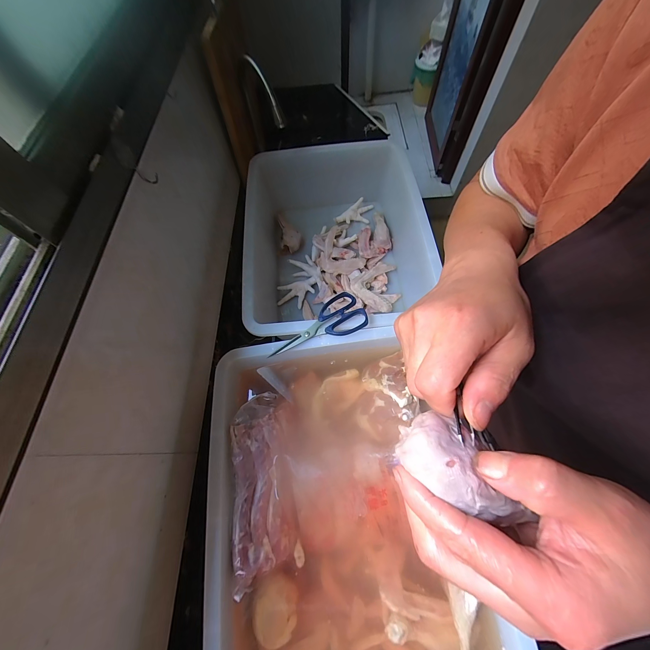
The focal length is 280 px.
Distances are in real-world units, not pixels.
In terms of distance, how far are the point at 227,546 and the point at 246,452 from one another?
0.118 meters

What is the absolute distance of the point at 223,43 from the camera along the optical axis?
515mm

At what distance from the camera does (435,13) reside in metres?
1.019

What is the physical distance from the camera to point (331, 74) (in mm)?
829

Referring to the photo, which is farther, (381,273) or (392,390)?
(381,273)

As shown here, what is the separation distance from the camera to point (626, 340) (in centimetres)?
17.6

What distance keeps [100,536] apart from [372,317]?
0.436 m

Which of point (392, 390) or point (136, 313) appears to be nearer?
point (136, 313)

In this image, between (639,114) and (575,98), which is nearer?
(639,114)

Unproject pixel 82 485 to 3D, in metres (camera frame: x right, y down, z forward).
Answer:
(-0.231, 0.153, 0.262)

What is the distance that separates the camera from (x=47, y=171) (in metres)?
0.261

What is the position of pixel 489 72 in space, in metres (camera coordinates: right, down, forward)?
(0.523, -0.804, 0.878)

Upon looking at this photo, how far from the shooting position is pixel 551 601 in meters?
0.110

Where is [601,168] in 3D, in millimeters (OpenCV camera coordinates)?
(177, -100, 176)

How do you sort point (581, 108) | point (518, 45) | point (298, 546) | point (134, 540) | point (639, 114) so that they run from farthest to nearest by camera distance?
point (518, 45) > point (298, 546) > point (134, 540) > point (581, 108) > point (639, 114)

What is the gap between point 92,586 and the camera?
0.869 feet

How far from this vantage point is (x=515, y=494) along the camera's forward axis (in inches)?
5.05

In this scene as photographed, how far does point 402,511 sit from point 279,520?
0.619 ft

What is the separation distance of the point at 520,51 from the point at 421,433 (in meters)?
1.174

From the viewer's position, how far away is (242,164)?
3.418 ft

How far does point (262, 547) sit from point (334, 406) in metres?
0.226

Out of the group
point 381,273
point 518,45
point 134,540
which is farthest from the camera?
point 518,45

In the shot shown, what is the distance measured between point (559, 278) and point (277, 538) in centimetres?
47.2
